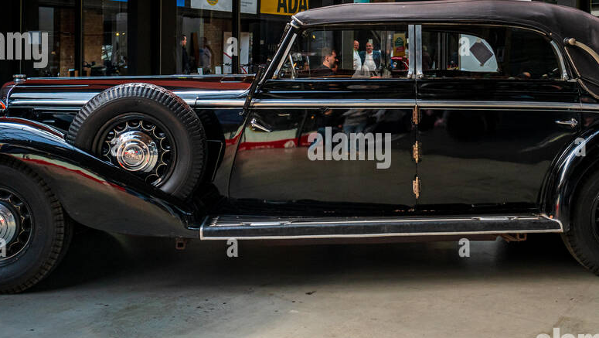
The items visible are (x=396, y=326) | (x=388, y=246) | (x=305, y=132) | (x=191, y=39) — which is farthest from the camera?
(x=191, y=39)

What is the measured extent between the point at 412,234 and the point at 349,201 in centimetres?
46

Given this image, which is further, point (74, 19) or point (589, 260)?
point (74, 19)

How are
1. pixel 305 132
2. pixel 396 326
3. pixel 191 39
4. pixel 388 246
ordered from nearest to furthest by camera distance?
pixel 396 326, pixel 305 132, pixel 388 246, pixel 191 39

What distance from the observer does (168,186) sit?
16.3ft

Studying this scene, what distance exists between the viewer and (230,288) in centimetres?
504

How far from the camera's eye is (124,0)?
1336 cm

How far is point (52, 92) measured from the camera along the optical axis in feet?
19.0

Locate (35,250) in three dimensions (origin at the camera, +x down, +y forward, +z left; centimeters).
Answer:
(47, 489, 153)

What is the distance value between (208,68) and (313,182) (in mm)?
8128

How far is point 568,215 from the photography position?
195 inches

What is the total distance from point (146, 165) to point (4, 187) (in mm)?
811

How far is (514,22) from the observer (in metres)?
5.18

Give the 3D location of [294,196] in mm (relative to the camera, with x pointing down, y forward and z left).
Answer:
(167, 5126, 27)

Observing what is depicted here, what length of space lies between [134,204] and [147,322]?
0.75 meters

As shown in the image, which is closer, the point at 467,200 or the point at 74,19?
the point at 467,200

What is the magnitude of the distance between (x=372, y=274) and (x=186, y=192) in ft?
4.36

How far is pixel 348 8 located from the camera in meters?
5.30

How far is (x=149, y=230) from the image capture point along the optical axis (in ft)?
15.8

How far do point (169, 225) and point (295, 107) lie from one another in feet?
3.41

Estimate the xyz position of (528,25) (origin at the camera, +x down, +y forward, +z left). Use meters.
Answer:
(-0.91, 5.19, -1.45)

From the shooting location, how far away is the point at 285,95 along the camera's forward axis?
16.8 feet

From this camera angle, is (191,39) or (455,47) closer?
(455,47)
